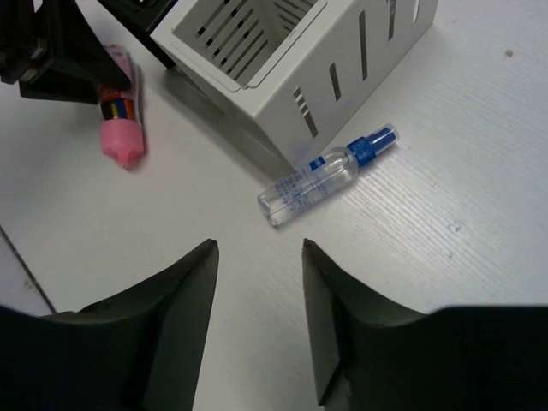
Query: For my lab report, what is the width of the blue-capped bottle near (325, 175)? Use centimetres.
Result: Around 3.5 centimetres across.
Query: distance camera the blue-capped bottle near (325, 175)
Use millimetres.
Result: Roughly 284 millimetres.
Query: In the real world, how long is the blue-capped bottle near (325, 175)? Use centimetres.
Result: Around 13.2 centimetres long.
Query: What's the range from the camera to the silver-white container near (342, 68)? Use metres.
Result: It's 0.235 metres away.
